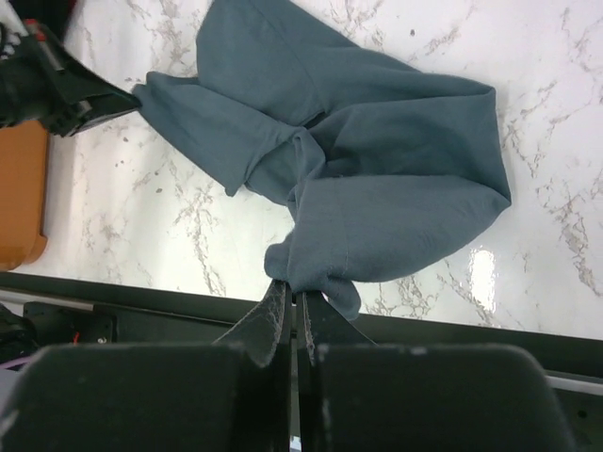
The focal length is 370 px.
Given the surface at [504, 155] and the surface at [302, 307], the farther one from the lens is the surface at [504, 155].
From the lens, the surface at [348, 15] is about 42.9 cm away.
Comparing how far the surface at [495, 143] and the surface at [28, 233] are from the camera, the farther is the surface at [28, 233].
